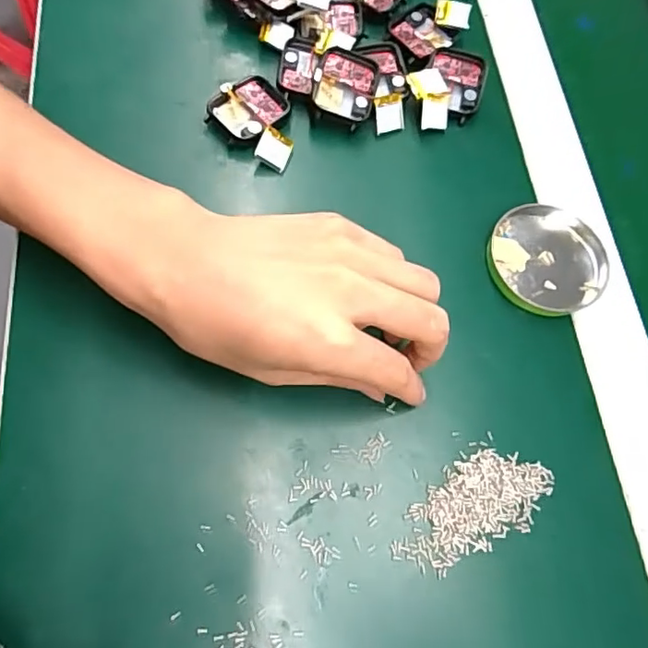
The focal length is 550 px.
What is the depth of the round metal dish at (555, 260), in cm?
31.4
